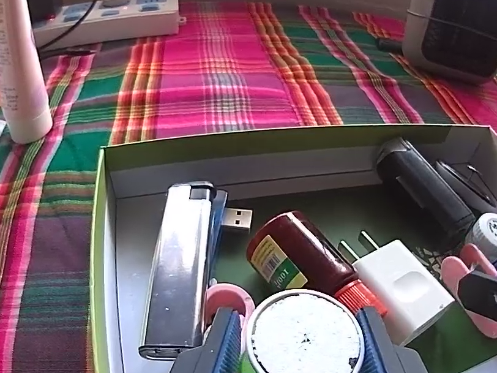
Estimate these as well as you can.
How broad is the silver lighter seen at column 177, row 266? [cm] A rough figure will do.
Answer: 2 centimetres
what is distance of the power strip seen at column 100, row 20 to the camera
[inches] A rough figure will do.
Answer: 12 inches
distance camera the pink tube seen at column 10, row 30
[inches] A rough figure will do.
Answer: 6 inches
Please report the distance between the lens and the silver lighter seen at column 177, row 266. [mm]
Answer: 134 millimetres
